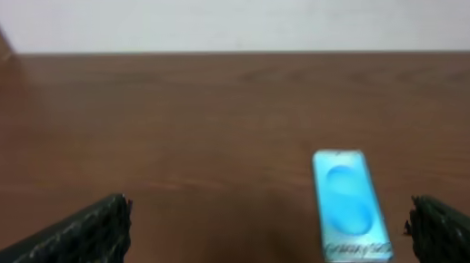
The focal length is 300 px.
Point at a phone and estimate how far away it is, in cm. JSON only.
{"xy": [354, 232], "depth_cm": 31.6}
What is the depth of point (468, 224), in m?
0.071
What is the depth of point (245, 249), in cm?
30.7
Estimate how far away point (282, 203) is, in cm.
34.9
